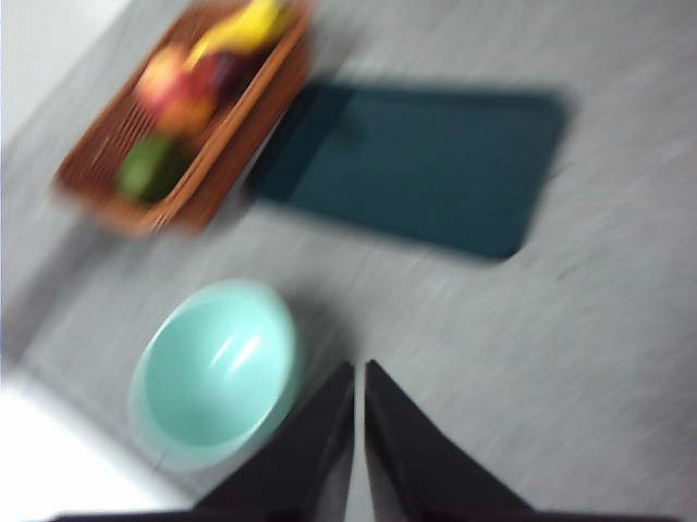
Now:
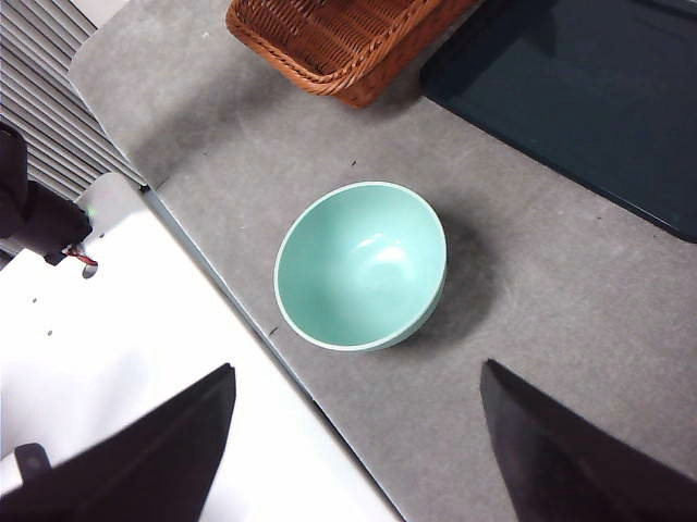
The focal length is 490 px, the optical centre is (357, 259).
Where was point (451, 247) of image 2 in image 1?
[304, 330]
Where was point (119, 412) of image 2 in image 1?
out of view
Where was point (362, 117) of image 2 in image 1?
[204, 235]
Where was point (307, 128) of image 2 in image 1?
[156, 260]
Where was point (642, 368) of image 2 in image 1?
[481, 385]
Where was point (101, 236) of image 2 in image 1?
out of view
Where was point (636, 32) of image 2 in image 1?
[405, 113]
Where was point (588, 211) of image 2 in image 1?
[406, 264]
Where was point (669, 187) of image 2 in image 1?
[459, 227]
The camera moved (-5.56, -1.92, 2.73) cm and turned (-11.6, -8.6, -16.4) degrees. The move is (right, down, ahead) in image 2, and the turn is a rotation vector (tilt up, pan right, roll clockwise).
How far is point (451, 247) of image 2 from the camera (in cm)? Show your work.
Same point in image 1: (304, 330)
Lens distortion: small
With the camera's turn undone = (304, 330) rotated by (11.6, 8.6, 16.4) degrees = (374, 224)
Disparity in x = 374 − 451 = -77 px
Pixels from centre = 374 − 357 = 17 px
Depth = (focal length × move right − pixels from centre × move ahead) ÷ disparity = (490 × (-5.56) − 17 × 2.73) ÷ (-77) = (-2724.4 − 46.41) ÷ (-77) = -2770.81 ÷ (-77) = 36.0 cm
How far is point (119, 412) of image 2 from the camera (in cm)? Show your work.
Same point in image 1: out of view, so can't triangulate
Depth ≈ 40.6 cm
